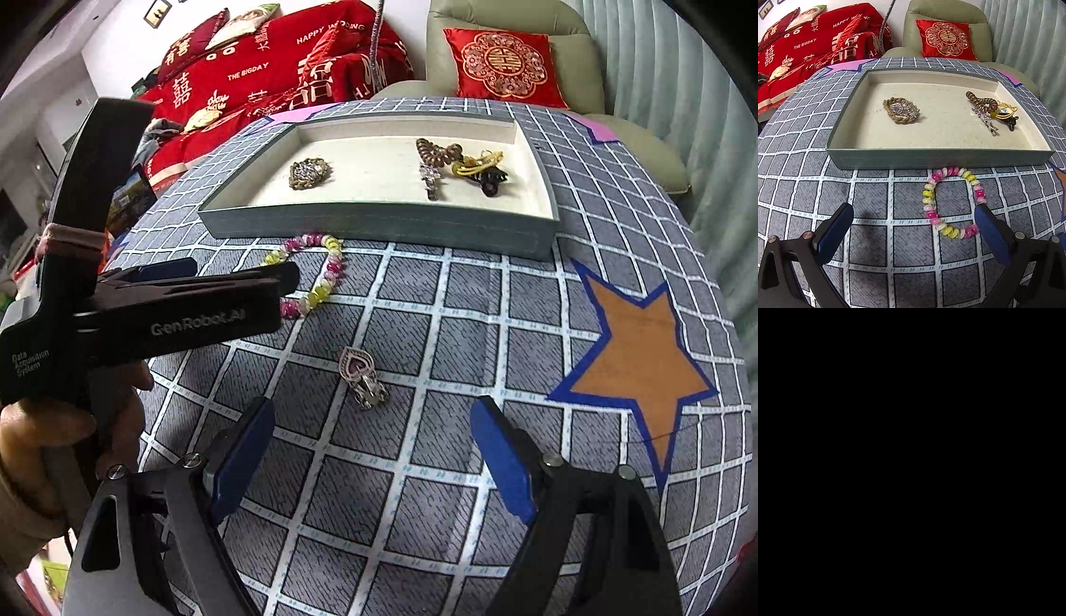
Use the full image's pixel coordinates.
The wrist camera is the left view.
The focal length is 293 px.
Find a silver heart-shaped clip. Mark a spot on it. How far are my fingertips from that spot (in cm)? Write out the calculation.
Where the fingertips would meet: pixel (373, 404), depth ≈ 12.9 cm
Silver heart-shaped clip: pixel (363, 377), depth ≈ 14.3 cm
Ahead = object depth - fingertip depth = 14.3 - 12.9 = 1.4 cm
Right of the fingertips ≈ -0.5 cm
Down from the fingertips ≈ -1.0 cm
Distance = √(ahead² + right² + down²) = √(1.4² + (-0.5)² + (-1.0)²) = 1.8 cm
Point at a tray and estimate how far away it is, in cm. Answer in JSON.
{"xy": [379, 228], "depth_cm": 18.9}
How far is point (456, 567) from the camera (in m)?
0.09
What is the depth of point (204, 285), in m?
0.10
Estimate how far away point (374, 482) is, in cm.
11.8
